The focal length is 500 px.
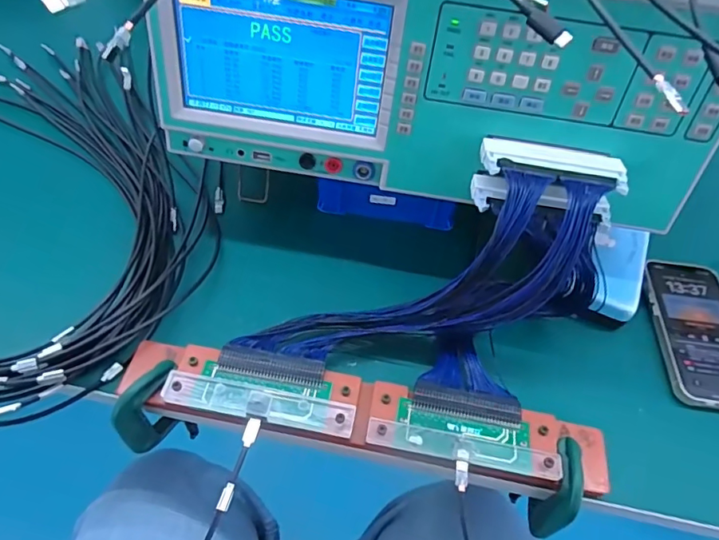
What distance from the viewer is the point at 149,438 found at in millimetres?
411

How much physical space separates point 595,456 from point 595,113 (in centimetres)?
25.3

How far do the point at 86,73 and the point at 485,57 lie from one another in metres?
0.501

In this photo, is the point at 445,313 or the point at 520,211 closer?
the point at 520,211

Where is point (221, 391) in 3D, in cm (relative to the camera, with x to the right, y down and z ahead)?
(-10.2, 8.9, 37.0)

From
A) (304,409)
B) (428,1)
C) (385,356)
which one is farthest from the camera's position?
(385,356)

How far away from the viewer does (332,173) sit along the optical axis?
0.416 metres

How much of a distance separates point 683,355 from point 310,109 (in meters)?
0.376

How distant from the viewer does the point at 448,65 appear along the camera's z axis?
0.352 meters

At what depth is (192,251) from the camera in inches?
18.11

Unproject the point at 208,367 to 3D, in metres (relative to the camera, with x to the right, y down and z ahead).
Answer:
(-0.116, 0.075, 0.386)

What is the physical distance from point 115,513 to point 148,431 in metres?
0.099

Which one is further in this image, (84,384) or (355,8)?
(84,384)

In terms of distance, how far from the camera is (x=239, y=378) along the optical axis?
14.98 inches

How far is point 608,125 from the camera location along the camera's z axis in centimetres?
36.4

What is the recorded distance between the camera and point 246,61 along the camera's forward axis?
1.227 ft

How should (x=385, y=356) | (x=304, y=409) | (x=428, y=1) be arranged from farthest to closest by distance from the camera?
(x=385, y=356) → (x=304, y=409) → (x=428, y=1)

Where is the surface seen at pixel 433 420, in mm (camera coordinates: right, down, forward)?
(55, 112, 376)

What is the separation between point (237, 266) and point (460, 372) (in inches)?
9.14

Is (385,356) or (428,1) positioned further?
(385,356)

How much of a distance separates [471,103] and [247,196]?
249 millimetres

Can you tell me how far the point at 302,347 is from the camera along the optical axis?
39.6 centimetres

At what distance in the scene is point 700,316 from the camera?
455 millimetres
